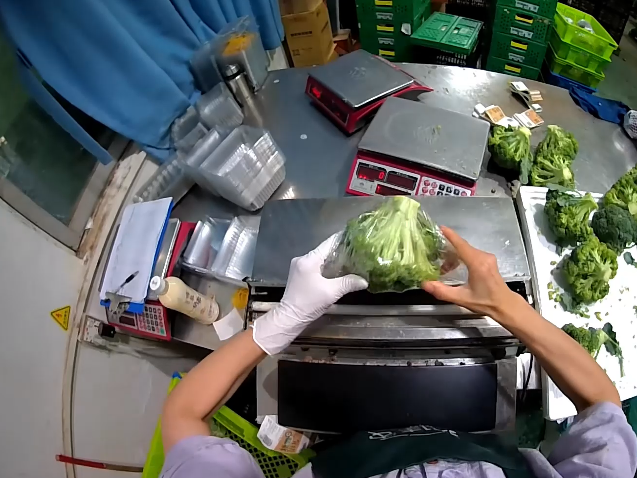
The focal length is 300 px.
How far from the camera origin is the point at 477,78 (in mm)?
885

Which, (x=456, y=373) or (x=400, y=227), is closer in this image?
(x=400, y=227)

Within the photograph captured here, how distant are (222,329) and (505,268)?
60.1cm

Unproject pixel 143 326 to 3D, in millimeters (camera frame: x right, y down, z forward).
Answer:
(-479, 218, 681)

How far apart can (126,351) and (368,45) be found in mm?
2160

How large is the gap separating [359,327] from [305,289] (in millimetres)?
152

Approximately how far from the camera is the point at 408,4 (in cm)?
132.8

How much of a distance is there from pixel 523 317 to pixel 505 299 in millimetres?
36

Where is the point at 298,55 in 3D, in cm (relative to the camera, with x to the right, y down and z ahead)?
(-17.4, -119.4, 170.7)

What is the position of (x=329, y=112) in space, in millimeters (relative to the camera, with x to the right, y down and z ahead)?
(22, -391, 878)

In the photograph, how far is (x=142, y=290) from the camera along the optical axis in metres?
0.645

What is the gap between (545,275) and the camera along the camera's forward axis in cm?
50.8

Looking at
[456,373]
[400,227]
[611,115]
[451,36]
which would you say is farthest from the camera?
[451,36]

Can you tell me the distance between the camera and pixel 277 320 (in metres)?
0.354

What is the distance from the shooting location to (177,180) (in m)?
0.869

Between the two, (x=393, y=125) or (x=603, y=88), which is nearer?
(x=393, y=125)

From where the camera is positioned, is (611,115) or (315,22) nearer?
(611,115)

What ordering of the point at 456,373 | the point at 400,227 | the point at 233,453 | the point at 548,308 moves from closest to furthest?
1. the point at 233,453
2. the point at 400,227
3. the point at 456,373
4. the point at 548,308

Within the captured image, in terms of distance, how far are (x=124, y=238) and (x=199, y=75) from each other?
2.174ft

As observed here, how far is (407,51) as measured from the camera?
65.27 inches

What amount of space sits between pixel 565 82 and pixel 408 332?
6.626ft

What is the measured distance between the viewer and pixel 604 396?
0.686 ft

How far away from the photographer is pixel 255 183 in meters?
0.720
